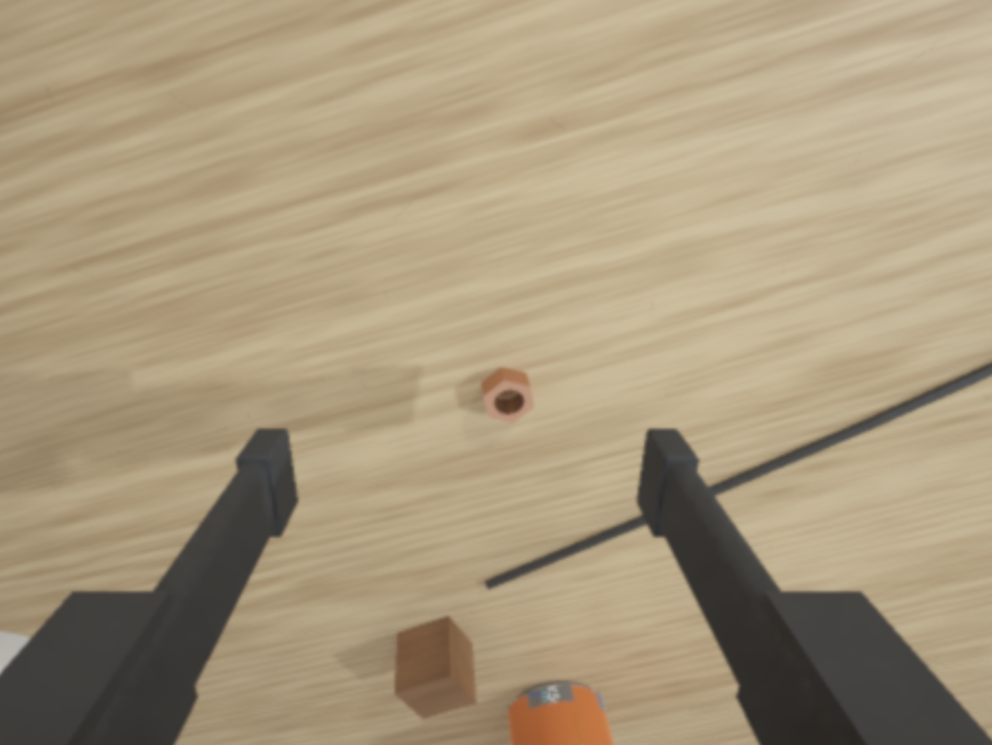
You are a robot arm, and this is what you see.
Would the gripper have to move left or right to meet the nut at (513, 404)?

right

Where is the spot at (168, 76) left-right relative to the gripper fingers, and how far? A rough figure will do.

left 88 mm

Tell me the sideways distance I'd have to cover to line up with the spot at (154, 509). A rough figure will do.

left 146 mm

